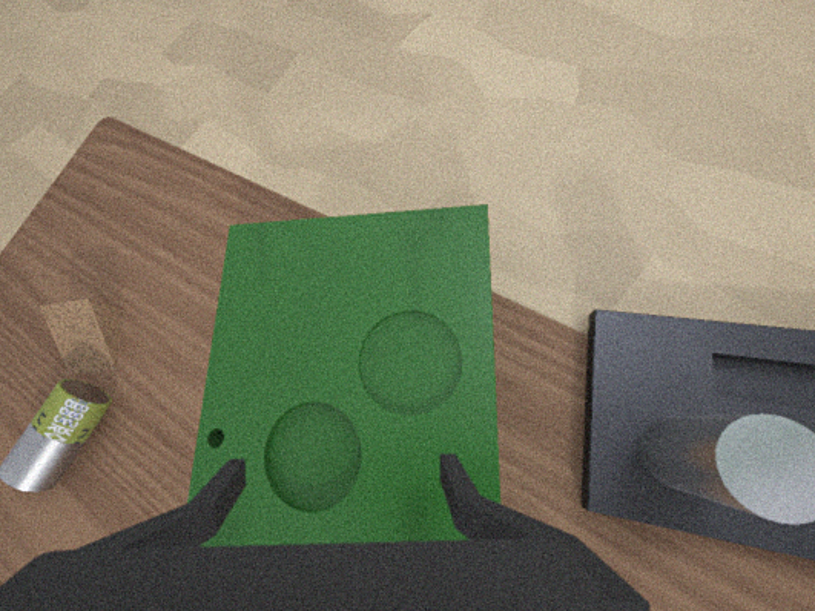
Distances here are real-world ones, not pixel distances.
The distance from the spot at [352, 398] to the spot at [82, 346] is 21.3 cm.
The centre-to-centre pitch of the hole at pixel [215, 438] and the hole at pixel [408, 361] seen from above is 10.7 cm.
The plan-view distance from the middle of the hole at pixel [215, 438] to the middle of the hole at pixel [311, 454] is 5.3 cm.
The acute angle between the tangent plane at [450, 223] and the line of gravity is 90°.
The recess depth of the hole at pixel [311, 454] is 0.6 cm.
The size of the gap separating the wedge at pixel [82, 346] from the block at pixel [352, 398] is 10.3 cm.
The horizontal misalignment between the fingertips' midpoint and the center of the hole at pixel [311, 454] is 3.1 cm.
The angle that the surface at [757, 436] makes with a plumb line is 90°.
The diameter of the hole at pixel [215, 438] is 1.0 cm.
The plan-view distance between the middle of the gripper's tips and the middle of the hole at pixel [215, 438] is 8.4 cm.
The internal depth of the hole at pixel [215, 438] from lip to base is 1.1 cm.
